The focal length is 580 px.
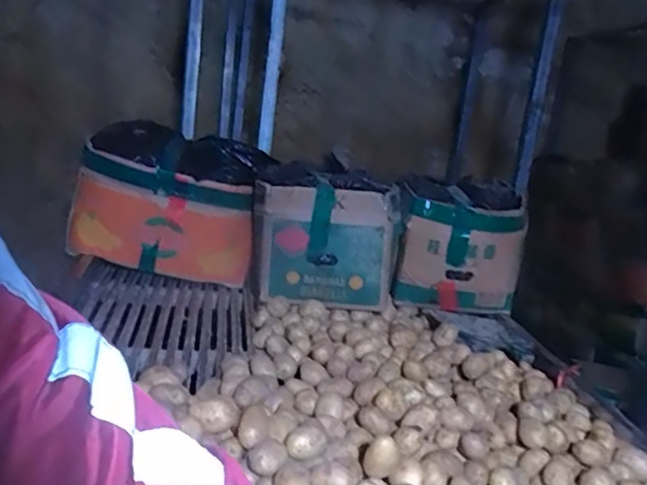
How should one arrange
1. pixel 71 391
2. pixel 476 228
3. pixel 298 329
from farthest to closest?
pixel 476 228 → pixel 298 329 → pixel 71 391

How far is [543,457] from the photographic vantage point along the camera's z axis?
34.33 inches

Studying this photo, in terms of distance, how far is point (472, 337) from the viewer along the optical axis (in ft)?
3.988

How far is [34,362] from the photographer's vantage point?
0.707ft

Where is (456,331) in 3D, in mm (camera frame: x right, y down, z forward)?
(264, 178, 1154)

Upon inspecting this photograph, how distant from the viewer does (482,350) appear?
3.888ft

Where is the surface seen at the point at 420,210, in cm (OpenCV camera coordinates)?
(23.1, -7.6, 138.2)

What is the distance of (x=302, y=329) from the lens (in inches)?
48.21

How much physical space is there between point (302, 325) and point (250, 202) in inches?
13.16

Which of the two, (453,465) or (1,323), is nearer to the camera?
(1,323)

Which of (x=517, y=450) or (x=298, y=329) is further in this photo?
(x=298, y=329)

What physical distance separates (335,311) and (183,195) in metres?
0.447

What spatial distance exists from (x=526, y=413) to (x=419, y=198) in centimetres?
59.8

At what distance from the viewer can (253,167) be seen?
146.1 cm

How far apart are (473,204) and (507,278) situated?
19.8cm

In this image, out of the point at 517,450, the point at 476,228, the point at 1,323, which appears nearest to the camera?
the point at 1,323

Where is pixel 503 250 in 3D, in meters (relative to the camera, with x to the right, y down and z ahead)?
(0.425, 0.019, 1.368)

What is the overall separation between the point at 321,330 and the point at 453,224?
395 mm

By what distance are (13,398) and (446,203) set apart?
48.00 inches

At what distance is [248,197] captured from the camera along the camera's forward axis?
4.552 ft

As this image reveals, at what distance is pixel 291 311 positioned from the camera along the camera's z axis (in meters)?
1.275

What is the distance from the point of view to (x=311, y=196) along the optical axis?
126.9cm

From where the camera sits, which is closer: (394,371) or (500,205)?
(394,371)
